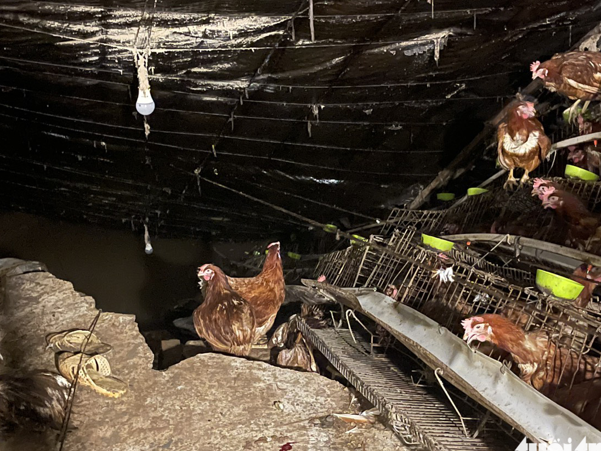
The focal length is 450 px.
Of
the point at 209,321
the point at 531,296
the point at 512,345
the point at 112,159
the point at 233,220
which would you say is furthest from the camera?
the point at 233,220

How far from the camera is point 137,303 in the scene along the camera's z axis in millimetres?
5177

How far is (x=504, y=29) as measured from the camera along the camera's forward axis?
2500mm

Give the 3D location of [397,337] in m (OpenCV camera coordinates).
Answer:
(0.47, 0.54, 2.22)

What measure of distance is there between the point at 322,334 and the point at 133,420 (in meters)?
1.27

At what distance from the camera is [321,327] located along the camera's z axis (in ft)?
10.3

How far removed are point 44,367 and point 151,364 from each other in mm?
546

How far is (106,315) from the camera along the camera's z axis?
9.09 feet

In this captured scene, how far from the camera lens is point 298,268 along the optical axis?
4.92 metres

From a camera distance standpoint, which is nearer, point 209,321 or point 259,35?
point 259,35

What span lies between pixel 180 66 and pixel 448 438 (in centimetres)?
222

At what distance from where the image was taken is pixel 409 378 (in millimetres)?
2512

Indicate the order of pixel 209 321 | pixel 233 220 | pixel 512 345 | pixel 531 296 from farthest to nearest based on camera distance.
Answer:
pixel 233 220 > pixel 209 321 > pixel 531 296 > pixel 512 345

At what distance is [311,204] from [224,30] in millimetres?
2347

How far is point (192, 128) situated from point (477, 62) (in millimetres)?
1851

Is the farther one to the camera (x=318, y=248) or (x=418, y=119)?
(x=318, y=248)

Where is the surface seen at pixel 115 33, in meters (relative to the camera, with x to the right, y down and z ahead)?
(-0.87, -0.91, 2.09)

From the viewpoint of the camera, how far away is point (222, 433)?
2.16 meters

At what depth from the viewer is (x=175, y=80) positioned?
2.51 meters

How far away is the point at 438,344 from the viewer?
197 cm

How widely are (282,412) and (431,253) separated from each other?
1.22 m

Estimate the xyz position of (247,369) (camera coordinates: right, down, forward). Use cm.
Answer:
(-31, 84, 263)
